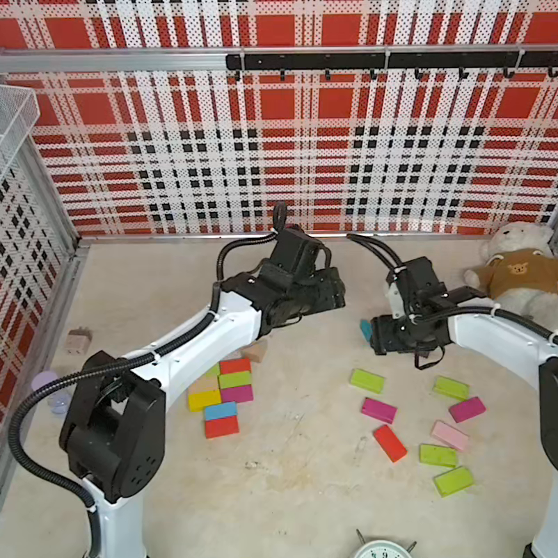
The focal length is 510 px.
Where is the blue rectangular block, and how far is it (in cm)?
(213, 411), 95.2 cm
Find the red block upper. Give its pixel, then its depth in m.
(243, 366), 1.008 m
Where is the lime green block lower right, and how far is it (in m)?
(439, 455), 0.885 m
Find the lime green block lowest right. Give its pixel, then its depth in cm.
(450, 481), 86.6 cm
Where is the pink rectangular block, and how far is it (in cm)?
(447, 434), 91.5 cm
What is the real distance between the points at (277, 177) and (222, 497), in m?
0.681
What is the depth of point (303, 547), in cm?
80.0
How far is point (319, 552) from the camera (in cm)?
79.8
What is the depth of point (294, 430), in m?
0.927
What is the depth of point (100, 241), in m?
1.277
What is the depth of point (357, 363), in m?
1.017
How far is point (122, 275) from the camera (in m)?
1.174
